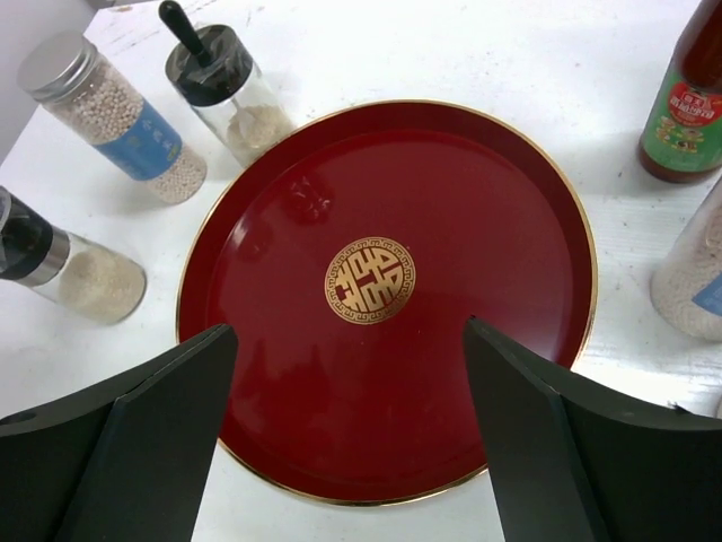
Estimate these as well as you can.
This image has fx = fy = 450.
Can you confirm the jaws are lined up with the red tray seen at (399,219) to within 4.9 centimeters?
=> Nope.
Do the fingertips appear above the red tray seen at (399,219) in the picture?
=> Nope.
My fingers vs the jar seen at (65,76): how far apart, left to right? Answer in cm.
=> 20.0 centimeters left.
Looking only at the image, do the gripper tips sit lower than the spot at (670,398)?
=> Nope.
